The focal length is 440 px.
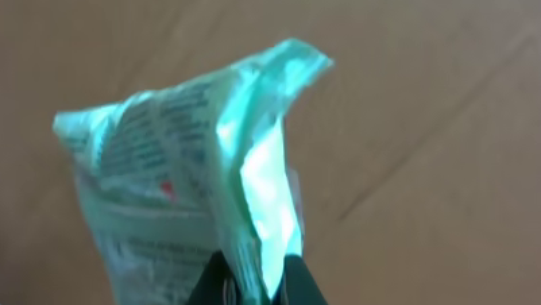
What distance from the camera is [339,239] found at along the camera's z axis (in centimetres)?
26.8

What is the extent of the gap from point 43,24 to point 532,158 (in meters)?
0.27

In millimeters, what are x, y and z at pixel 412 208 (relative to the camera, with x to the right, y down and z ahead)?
(82, 32, 257)

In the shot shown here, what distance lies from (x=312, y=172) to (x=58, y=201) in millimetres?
154

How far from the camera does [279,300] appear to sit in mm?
81

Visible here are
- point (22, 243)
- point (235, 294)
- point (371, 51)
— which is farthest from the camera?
point (22, 243)

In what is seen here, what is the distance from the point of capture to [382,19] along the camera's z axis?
0.21m

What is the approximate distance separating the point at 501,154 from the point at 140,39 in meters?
0.20

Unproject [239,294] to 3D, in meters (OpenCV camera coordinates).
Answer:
(-0.006, 0.025, 0.081)

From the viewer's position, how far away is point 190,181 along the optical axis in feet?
0.33

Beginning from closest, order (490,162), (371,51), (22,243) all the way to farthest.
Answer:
(371,51) → (490,162) → (22,243)

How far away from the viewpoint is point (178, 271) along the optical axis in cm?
11.8

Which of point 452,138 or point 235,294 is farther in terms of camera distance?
point 452,138

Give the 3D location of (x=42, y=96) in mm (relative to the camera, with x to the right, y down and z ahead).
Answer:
(-127, -31, 241)

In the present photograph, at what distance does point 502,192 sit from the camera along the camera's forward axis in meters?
0.25

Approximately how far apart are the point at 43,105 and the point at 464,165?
23.8 cm

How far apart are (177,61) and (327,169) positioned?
102mm

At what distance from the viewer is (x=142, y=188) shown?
0.11m

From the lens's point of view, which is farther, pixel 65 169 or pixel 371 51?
pixel 65 169

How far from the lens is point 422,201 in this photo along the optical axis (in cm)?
25.5

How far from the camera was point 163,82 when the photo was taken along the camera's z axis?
0.23 meters

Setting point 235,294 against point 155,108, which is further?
point 155,108

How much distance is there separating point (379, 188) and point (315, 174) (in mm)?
38
